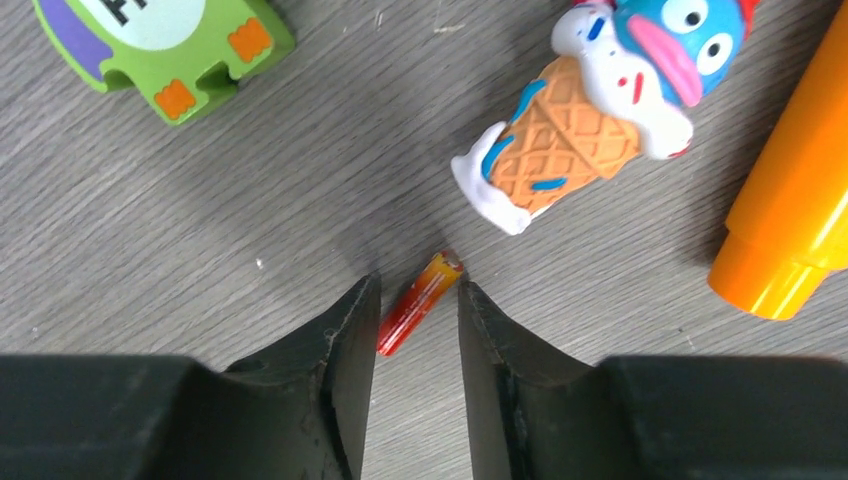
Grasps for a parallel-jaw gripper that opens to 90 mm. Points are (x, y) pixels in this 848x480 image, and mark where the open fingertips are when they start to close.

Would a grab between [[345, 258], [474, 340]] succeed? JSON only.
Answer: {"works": true}

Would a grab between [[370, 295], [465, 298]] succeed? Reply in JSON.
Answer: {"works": false, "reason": "slips"}

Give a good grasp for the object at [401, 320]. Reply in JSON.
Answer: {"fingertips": [[377, 273], [456, 319]]}

